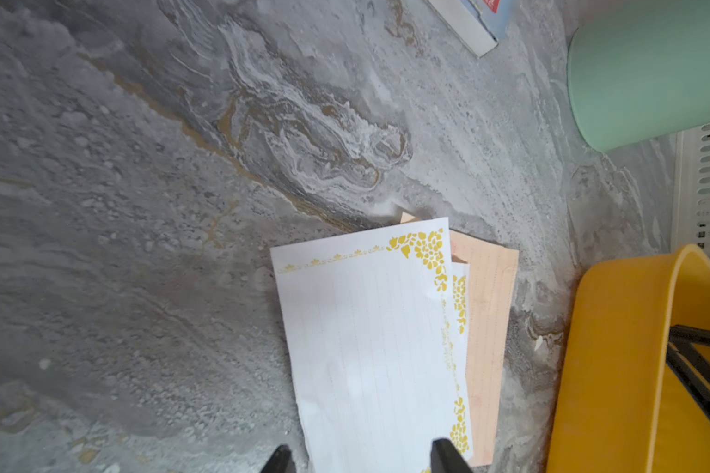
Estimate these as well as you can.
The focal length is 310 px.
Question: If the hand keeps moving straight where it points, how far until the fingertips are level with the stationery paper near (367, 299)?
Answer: 0.07 metres forward.

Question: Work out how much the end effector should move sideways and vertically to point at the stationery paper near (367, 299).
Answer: You'd go 0.00 metres to the right and 0.01 metres up.

